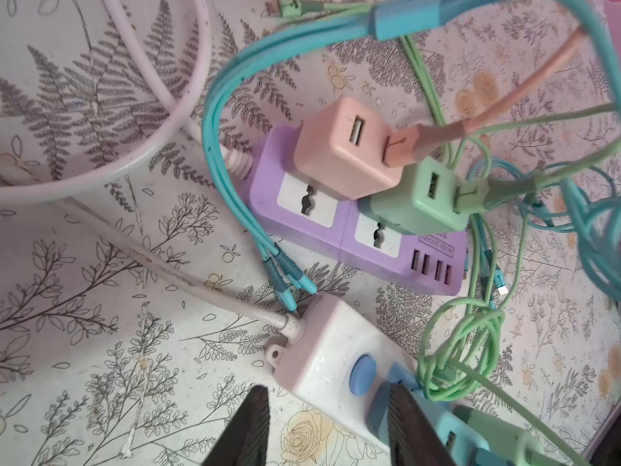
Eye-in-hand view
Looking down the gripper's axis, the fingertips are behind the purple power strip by 11 centimetres.
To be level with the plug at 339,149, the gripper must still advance 6 centimetres.
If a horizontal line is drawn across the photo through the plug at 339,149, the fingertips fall below it.
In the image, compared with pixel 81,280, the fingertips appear lower.
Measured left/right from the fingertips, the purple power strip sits 7 centimetres right.
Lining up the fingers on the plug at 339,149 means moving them 1 centimetre right and 5 centimetres up.
